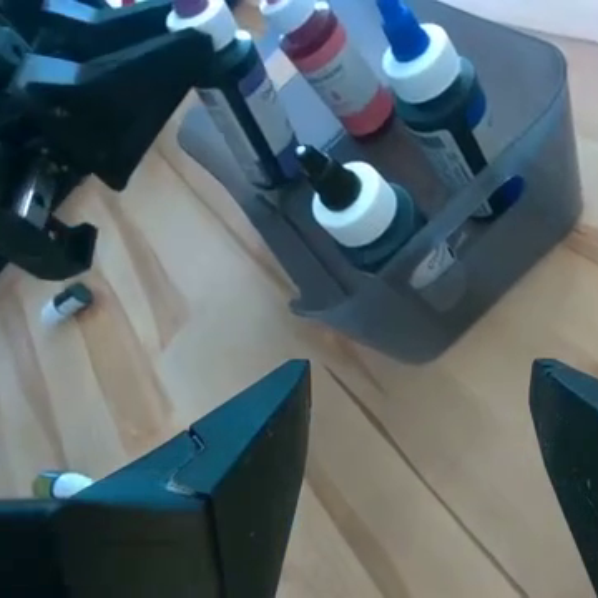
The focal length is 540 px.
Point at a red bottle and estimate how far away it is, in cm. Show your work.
Position in the image: (319, 49)
Opposite edges: (305, 77), (351, 44)
Size in the image = √((351 - 305)² + (77 - 44)²) = 57 px
True size ≈ 3.0 cm
Distance = focal length × true size / size in the image = 540 × 3.0 / 57 = 28.4 cm
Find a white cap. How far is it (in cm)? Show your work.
Position in the image: (356, 225)
Opposite edges: (329, 233), (382, 180)
Size in the image = √((382 - 329)² + (233 - 180)²) = 75 px
True size ≈ 2.6 cm
Distance = focal length × true size / size in the image = 540 × 2.6 / 75 = 18.7 cm
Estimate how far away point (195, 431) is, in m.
0.07
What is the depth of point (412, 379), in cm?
26.0
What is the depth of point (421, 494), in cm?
23.3
